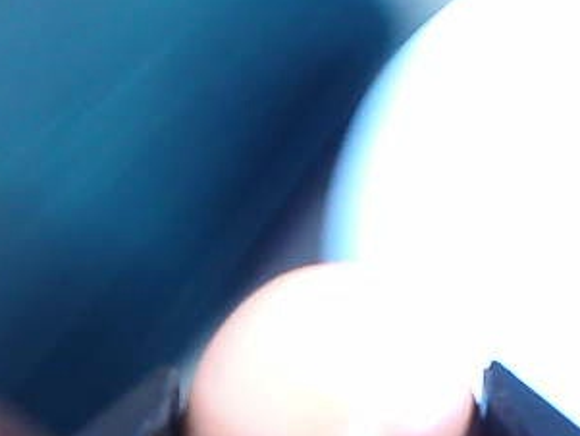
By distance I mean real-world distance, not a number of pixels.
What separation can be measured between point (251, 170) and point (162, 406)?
9.49 inches

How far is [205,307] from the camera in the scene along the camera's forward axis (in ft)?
1.071

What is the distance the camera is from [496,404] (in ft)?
0.365

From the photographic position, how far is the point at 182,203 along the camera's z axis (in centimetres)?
34.1

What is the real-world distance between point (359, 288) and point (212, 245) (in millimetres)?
230

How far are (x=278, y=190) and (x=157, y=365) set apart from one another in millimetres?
82

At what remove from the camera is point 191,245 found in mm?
335

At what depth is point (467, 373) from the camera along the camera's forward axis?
108mm

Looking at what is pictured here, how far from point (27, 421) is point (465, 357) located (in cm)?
22.9

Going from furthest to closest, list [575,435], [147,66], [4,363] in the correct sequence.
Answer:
[147,66] → [4,363] → [575,435]

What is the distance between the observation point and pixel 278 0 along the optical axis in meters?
0.383

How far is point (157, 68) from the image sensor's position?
363 millimetres

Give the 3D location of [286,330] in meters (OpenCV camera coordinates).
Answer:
(0.000, 0.013, 0.104)

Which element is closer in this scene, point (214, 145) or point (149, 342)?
point (149, 342)

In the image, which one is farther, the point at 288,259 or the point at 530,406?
the point at 288,259

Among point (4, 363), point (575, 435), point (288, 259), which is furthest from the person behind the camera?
point (288, 259)

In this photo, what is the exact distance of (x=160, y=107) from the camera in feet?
1.169

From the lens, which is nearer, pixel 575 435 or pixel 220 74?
pixel 575 435

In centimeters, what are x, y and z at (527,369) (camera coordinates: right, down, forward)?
(7.9, 5.1, 29.2)

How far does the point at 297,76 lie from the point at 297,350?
0.278 metres

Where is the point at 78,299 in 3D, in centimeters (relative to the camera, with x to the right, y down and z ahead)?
(-7.6, 2.9, 32.2)

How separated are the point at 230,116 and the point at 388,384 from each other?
0.269 metres

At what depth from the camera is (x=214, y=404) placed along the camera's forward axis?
10.3cm
